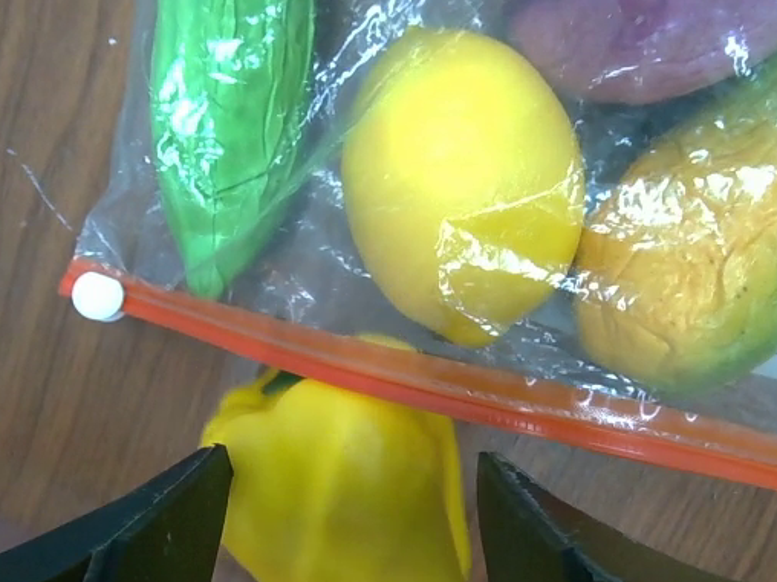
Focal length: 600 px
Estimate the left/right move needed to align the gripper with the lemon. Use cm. 3 to the right
